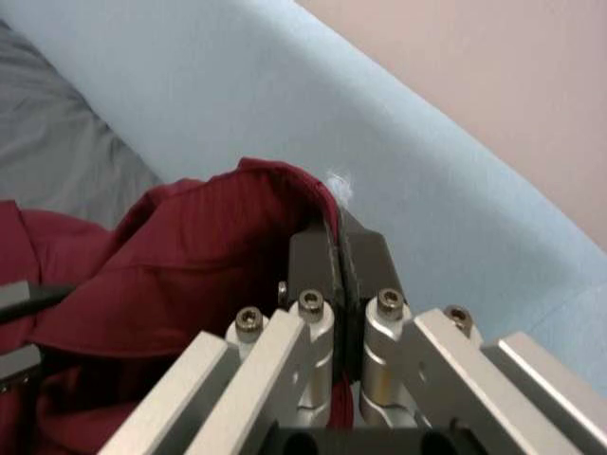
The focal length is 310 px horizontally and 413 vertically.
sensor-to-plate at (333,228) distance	no plate visible
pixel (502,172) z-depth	0.483 metres
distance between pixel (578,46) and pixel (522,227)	0.224 metres
